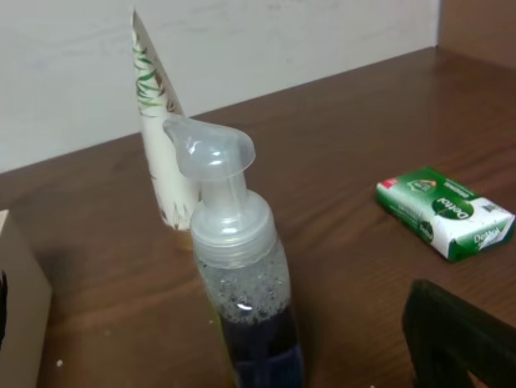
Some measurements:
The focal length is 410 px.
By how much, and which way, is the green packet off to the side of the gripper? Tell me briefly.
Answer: 186 millimeters to the right, more or less.
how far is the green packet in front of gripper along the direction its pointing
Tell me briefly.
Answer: About 184 millimeters along the axis.
